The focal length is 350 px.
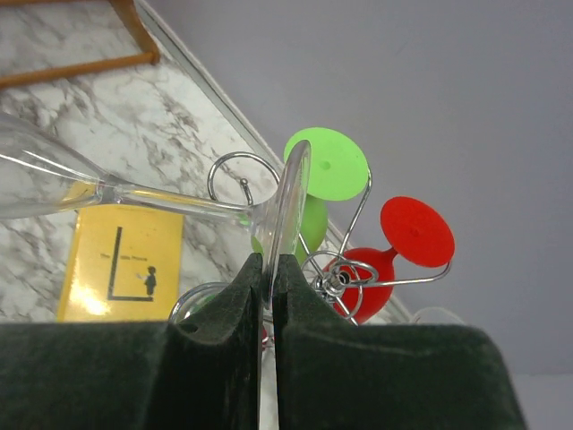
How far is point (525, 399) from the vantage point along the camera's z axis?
56.5 cm

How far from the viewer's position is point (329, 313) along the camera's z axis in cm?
8.4

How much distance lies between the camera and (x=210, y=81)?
73.0 centimetres

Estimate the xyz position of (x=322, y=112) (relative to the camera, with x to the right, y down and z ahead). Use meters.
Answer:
(0.059, -0.177, 0.597)

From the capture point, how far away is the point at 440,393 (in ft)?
0.100

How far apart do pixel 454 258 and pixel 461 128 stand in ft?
0.724

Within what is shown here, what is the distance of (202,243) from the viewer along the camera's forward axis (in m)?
0.581

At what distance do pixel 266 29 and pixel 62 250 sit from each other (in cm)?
46.7

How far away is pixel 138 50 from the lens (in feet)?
2.249

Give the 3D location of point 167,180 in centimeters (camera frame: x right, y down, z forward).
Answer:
(-20.6, -6.2, 60.1)

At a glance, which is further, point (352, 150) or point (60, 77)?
point (60, 77)

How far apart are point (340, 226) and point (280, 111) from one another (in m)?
0.252

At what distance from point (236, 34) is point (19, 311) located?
1.797 ft

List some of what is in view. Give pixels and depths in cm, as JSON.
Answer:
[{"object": "stem", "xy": [153, 200], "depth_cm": 15.0}]

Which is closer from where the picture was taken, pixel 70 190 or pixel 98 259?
pixel 70 190

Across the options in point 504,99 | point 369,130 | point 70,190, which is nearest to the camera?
point 70,190

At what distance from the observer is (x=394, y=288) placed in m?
0.700

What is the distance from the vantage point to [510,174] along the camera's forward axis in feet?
1.479
